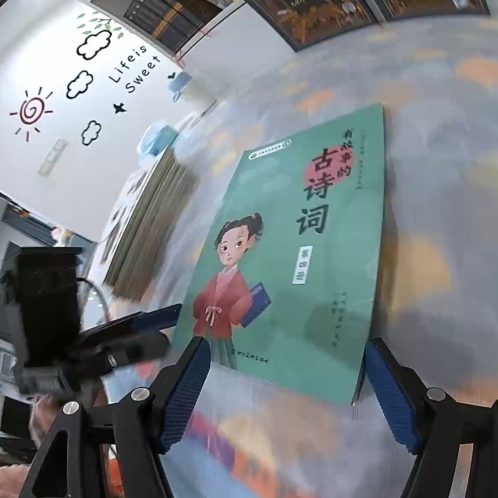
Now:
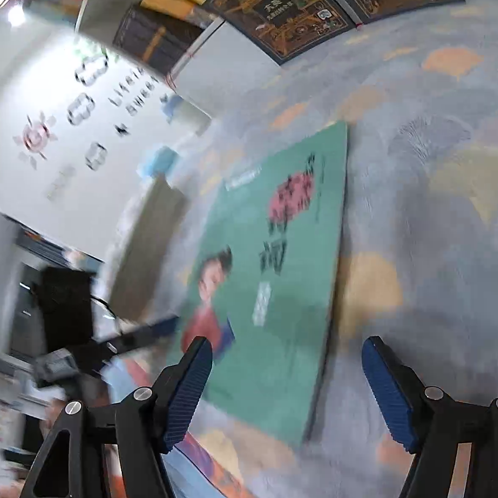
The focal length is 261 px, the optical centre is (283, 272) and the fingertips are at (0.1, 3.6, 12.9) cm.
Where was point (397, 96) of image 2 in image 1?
[431, 96]
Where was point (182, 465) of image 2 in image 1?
[199, 454]
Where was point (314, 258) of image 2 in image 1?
[359, 224]
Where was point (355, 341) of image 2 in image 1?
[404, 312]
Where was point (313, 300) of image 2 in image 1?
[359, 266]
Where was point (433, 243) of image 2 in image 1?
[474, 232]
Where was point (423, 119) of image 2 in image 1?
[458, 121]
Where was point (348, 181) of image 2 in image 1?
[389, 163]
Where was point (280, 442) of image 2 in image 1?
[323, 420]
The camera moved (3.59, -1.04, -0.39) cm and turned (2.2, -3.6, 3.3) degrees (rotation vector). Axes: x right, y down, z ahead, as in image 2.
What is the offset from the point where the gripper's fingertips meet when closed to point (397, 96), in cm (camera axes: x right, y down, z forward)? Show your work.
Match in image 1: (431, 96)
Lens distortion: too large to triangulate
Estimated depth: about 16.0 cm
Right of the camera: about 9.2 cm
Down from the camera: about -14.3 cm
From the fingertips = (right, down, depth) - fingertips = (9.2, -14.3, 16.0) - (0.1, 3.6, 12.9) = (9.1, -17.9, 3.1) cm
If I closed now, would that point be between the fingertips? no
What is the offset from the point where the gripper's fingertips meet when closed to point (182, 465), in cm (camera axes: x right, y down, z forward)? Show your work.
Match in image 1: (199, 454)
Lens distortion: too large to triangulate
Estimated depth: about 17.1 cm
Right of the camera: about -8.9 cm
Down from the camera: about 17.1 cm
From the fingertips = (right, down, depth) - fingertips = (-8.9, 17.1, 17.1) - (0.1, 3.6, 12.9) = (-9.0, 13.5, 4.2) cm
If I closed now, would that point be between the fingertips? no
